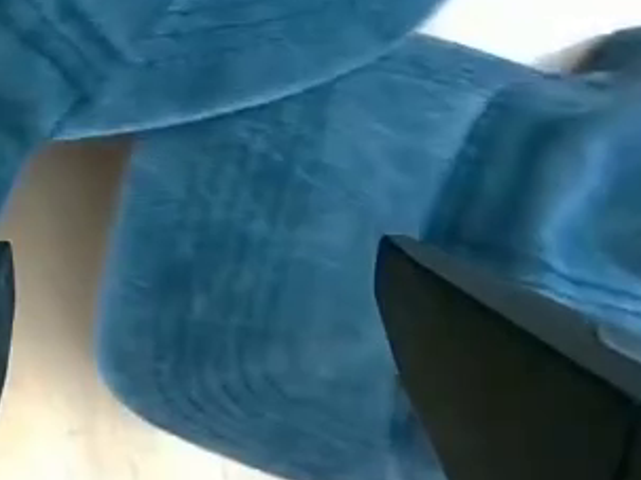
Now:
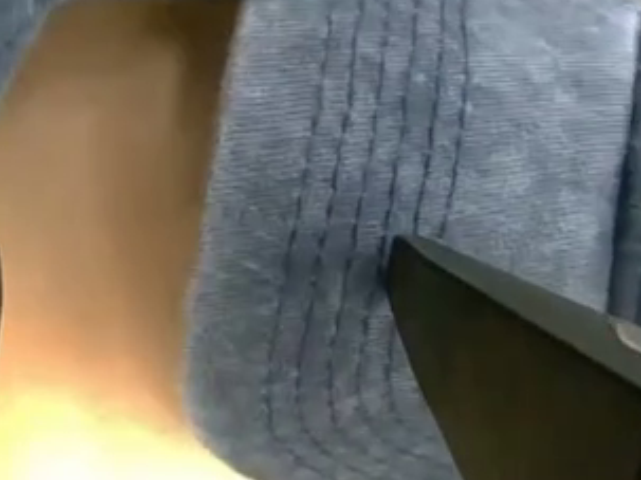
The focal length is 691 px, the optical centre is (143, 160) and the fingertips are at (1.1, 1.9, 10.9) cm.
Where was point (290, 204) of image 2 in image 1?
[169, 244]
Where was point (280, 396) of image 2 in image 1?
[166, 370]
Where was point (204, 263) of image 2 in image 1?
[107, 279]
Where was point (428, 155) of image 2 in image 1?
[275, 215]
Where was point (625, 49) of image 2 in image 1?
[457, 132]
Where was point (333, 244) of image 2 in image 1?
[197, 273]
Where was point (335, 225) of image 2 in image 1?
[200, 260]
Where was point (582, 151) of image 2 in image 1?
[398, 211]
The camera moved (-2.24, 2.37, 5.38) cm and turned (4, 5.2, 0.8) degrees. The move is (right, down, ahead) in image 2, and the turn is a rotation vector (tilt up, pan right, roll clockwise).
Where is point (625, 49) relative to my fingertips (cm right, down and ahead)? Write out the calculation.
Match in image 1: (457, 132)
Lens distortion: small
Corrected for the turn = (457, 132) rotated by (-4, -5.2, -0.8) degrees = (384, 177)
Shift in x = 384 - 625 = -241 px
Pixels from centre = 384 - 143 = 241 px
Depth = (focal length × move right - pixels from centre × move ahead) / shift = (691 × (-2.24) - 241 × 5.38) / (-241) = (-1547.84 - 1296.58) / (-241) = -2844.42 / (-241) = 11.8 cm
Right of the camera = (x - centre x) × depth / focal length = (625 - 143) × 11.8 / 691 = 8.2 cm
Down from the camera = (y - centre y) × depth / focal length = (49 - 160) × 11.8 / 691 = -1.9 cm
From the fingertips = (right, down, depth) - fingertips = (8.2, -1.9, 11.8) - (1.1, 1.9, 10.9) = (7.1, -3.8, 0.9) cm
If I closed now, would that point be between the fingertips? no
